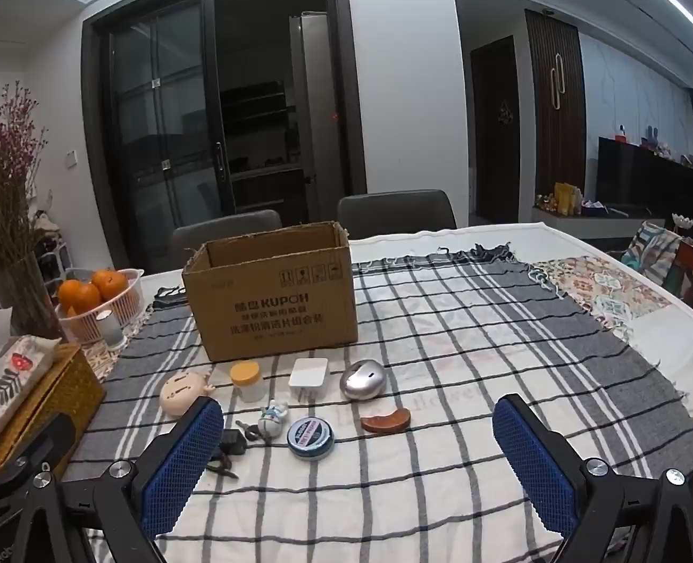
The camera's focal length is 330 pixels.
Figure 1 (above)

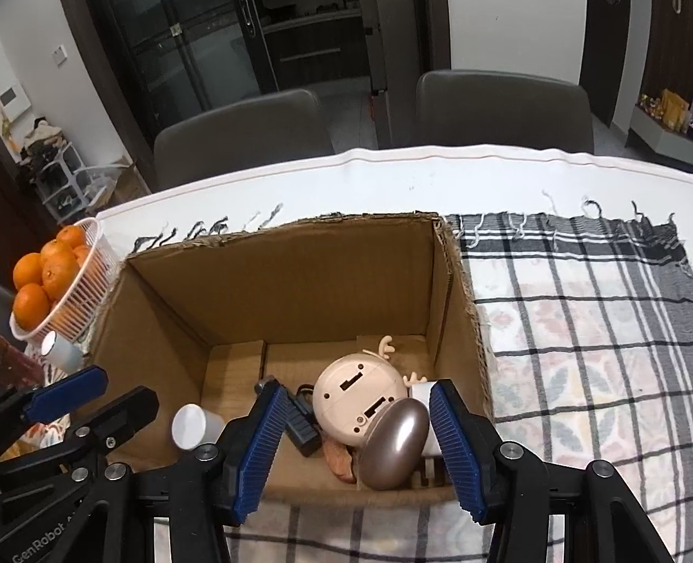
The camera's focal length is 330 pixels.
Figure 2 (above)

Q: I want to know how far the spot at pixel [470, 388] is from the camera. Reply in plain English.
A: The spot at pixel [470, 388] appears at a camera distance of 0.136 meters.
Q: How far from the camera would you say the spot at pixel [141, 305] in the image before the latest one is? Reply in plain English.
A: The estimated depth of the spot at pixel [141, 305] in the image before the latest one from the camera is 0.671 meters.
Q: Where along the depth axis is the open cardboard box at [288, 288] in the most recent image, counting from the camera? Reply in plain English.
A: Looking through the camera, the open cardboard box at [288, 288] in the most recent image is about 0.239 meters away.
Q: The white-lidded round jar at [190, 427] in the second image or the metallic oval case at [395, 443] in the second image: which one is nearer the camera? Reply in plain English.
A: In the comparison between the white-lidded round jar at [190, 427] in the second image and the metallic oval case at [395, 443] in the second image, the closer to the camera is the metallic oval case.
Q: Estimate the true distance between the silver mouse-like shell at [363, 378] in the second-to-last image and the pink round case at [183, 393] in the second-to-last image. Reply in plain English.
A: A straight line from the silver mouse-like shell at [363, 378] in the second-to-last image to the pink round case at [183, 393] in the second-to-last image would be 0.226 meters long.
